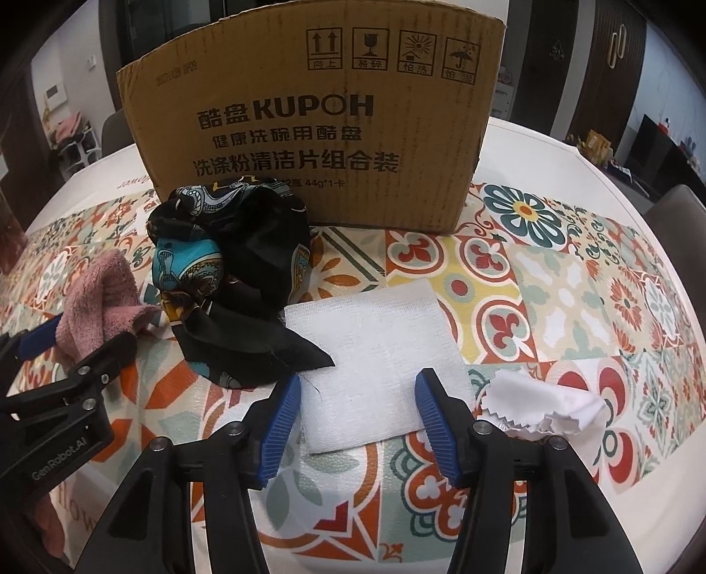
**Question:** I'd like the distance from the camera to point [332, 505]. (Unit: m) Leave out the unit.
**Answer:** 0.094

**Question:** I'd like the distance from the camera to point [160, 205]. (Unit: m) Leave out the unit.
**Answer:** 0.111

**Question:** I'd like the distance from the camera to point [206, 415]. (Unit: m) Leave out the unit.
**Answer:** 0.114

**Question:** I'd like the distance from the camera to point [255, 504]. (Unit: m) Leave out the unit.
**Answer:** 0.091

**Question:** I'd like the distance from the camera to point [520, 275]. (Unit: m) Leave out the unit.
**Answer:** 0.166

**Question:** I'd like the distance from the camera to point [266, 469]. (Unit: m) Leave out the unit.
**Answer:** 0.067

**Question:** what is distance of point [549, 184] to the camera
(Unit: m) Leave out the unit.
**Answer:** 0.257

